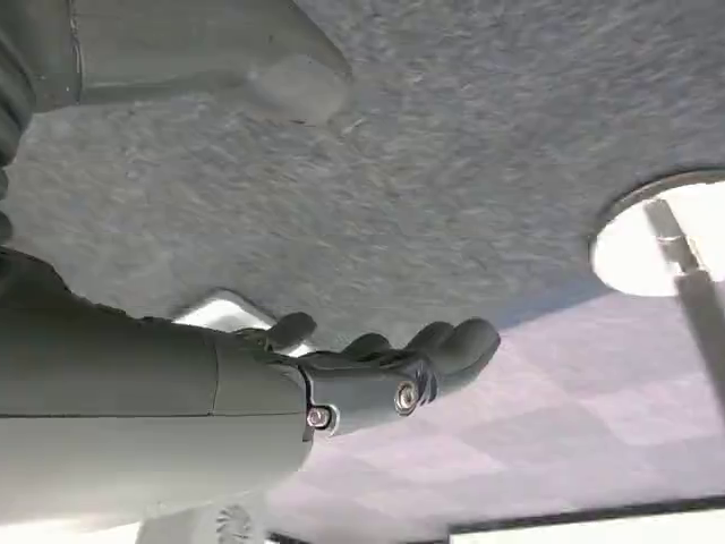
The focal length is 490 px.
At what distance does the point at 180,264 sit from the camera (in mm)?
1061

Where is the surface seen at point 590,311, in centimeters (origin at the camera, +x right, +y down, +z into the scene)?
(51.5, 8.8, 110.3)

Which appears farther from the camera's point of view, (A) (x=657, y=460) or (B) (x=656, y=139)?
(A) (x=657, y=460)

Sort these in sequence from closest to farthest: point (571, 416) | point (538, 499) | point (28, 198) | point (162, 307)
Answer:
point (28, 198)
point (162, 307)
point (571, 416)
point (538, 499)

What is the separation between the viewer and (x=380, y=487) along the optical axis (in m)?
2.019

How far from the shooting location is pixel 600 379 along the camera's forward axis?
1.318m

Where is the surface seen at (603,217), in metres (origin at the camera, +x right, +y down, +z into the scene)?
(0.442, -0.101, 0.897)

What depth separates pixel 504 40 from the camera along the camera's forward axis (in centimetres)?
67.4

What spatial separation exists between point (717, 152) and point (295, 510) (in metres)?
2.185

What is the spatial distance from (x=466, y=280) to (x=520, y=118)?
0.388m

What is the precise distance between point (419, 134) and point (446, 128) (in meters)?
0.044

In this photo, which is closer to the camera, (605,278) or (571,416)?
(605,278)

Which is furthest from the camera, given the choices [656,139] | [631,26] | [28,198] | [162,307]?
[162,307]

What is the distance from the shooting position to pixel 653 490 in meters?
1.938

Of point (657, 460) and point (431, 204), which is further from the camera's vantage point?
point (657, 460)

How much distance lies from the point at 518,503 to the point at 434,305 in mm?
1461

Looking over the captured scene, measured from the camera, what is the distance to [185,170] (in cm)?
87.2

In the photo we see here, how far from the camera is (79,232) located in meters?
1.005

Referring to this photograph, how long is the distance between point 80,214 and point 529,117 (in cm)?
85.0

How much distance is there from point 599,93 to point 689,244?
1.067ft

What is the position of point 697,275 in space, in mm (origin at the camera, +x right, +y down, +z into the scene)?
(560, 7, 814)

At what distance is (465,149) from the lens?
31.78 inches

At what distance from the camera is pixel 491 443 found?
65.29 inches
